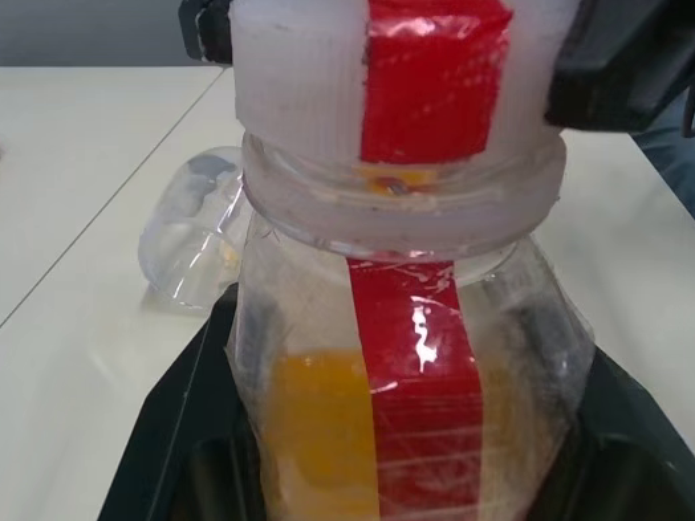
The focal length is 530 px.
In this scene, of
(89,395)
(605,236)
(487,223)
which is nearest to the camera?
(487,223)

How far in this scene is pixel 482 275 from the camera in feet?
0.20

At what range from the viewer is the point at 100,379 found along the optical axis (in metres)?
0.24

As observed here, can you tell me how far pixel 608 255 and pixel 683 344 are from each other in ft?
0.22

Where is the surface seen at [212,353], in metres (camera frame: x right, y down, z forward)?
(-0.018, 0.012, 0.069)

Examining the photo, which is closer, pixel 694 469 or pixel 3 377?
pixel 694 469

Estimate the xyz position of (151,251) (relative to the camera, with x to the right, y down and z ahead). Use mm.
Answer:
(-94, -4, 248)

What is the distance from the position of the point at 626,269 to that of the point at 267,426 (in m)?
0.28

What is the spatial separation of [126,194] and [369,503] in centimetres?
35.5

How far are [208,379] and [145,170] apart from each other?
0.37m

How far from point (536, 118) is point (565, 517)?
0.05 metres

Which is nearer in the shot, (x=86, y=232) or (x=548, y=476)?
(x=548, y=476)

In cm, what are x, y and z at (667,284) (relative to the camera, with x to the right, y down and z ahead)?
(16.9, 1.3, 27.8)

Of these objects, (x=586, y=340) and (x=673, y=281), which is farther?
(x=673, y=281)

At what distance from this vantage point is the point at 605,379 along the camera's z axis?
0.220 feet

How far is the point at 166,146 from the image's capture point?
43.2 centimetres

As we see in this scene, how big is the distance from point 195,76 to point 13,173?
0.24 meters

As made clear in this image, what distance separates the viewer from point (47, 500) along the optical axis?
0.634ft

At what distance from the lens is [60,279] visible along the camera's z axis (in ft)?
0.96

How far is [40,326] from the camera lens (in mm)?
264

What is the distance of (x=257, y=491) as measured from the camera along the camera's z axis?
0.214ft

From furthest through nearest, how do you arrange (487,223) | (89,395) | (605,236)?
(605,236) → (89,395) → (487,223)

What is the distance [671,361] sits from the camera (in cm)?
23.7
